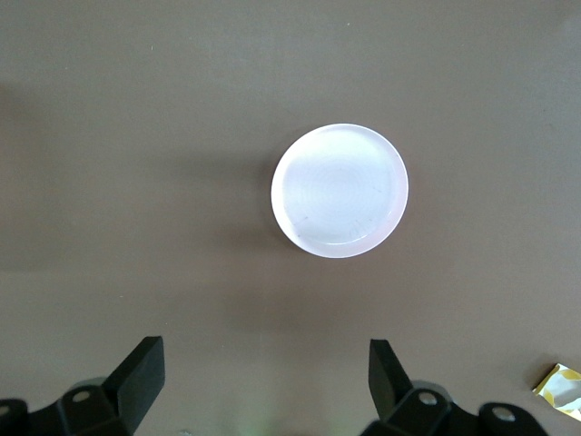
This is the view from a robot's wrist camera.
From the camera's point of view, is point (96,32) more than 30cm away?
Yes.
Give me the range from the camera to point (566,332). In centimeters, please.
About 57.1cm.
distance camera the pink plate at (339,191)
In centimeters, please.
About 47.9cm.
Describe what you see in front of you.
A round, whitish dish sits on a plain grey-brown surface, with soft shadows beside it. Two black gripper fingers reach in from the bottom edge. Part of a small white and yellow item shows at the lower right.
Estimate the distance from the camera to the small yellow scrap at (563,386). In centimeters, please.
About 58.9cm.
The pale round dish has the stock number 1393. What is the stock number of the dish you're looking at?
It's 1393.
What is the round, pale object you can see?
It looks like a shallow plate or dish.
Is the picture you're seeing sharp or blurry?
Sharp
